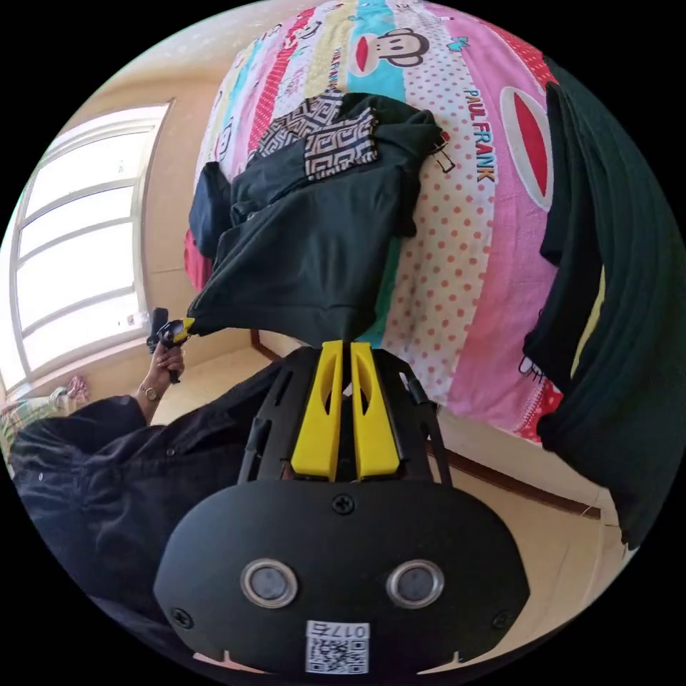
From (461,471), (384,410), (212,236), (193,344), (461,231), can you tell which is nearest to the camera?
(384,410)

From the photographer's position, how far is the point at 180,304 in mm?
1270

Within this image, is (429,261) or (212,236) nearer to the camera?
(429,261)

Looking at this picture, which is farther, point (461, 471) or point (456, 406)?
point (461, 471)

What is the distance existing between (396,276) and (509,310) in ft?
0.492

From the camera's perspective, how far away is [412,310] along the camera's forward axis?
0.832ft

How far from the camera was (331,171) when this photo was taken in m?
0.248

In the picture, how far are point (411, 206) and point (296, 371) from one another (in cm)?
25.6

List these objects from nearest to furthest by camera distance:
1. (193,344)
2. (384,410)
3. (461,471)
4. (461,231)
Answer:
(384,410) < (461,231) < (461,471) < (193,344)

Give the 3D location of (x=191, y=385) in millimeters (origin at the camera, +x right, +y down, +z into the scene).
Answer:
(-1161, 290, 1307)

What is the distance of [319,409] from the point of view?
77 mm

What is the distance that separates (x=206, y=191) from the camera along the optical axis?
0.466m

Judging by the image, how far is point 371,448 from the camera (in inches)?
2.53

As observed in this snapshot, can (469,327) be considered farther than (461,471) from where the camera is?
No

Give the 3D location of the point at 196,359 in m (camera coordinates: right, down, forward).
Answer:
(-1.288, 0.095, 1.537)

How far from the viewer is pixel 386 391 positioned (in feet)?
0.283

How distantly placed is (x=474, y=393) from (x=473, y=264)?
0.523 ft

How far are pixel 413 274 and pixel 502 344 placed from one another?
14.2 cm

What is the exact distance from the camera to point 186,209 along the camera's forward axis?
1.008 metres

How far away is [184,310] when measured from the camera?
4.310ft

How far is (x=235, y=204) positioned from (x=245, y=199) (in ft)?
0.095

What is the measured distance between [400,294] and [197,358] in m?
1.877

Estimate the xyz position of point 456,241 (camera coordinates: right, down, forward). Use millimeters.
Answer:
(141, -128, 197)
